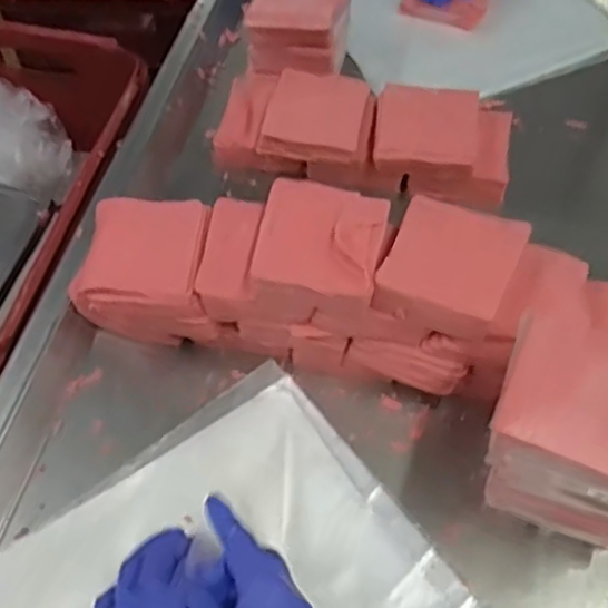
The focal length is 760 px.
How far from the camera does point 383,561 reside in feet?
1.794

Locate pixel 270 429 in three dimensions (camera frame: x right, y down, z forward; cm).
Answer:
(-2.7, 9.9, 59.7)

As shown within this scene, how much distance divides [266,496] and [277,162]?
33.6cm

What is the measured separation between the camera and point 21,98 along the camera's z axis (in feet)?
3.439

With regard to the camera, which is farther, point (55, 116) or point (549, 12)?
point (55, 116)

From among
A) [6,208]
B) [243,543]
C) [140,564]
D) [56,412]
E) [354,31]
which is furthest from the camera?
[6,208]

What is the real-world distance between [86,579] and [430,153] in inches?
17.90

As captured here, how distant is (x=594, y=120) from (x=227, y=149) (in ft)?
1.212

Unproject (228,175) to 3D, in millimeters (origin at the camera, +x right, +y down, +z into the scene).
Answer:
(-75, -128, 751)

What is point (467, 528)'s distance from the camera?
0.560 m

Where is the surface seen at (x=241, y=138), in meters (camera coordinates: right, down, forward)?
(-0.062, -0.162, 0.741)

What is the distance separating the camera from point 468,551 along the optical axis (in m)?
0.551

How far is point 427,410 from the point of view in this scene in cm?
60.8

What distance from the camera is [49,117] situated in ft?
3.471

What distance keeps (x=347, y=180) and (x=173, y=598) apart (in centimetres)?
40.7

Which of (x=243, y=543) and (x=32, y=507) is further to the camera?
(x=32, y=507)

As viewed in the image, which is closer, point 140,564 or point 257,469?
point 140,564

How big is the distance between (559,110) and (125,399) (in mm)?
517

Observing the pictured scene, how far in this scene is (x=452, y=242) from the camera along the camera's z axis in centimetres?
55.1

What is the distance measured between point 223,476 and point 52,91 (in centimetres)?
71.4

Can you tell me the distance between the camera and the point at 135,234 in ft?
1.989

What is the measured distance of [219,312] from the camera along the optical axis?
0.587 metres

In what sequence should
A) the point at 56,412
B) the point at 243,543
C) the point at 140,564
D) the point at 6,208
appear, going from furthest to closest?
the point at 6,208
the point at 56,412
the point at 140,564
the point at 243,543
